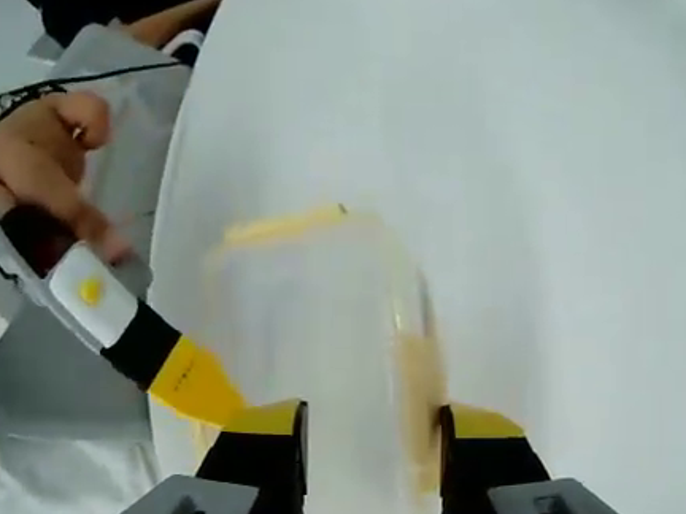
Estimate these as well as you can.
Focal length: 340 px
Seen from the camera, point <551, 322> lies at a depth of 163 mm.
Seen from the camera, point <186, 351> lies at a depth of 99 mm.
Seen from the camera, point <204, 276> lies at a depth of 255 mm.
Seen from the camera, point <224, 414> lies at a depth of 104 mm.
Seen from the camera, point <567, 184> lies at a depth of 176 mm.
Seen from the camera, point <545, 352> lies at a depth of 161 mm.
